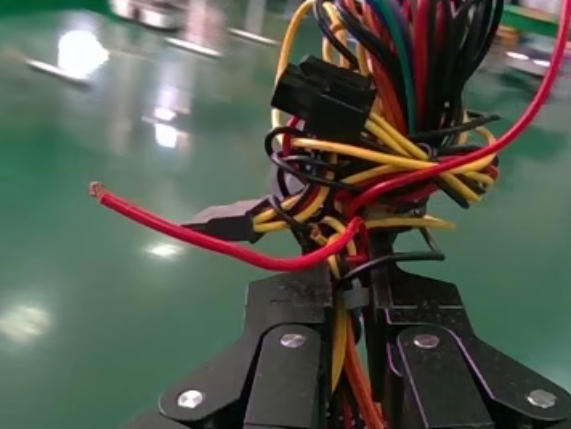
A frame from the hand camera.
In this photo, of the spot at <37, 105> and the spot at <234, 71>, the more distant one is the spot at <234, 71>.
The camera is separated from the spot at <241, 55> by 5.67 m.
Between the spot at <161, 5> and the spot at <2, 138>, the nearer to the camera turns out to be the spot at <2, 138>.
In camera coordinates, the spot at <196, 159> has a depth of 3.60 m.
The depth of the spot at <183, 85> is 4.69 m.
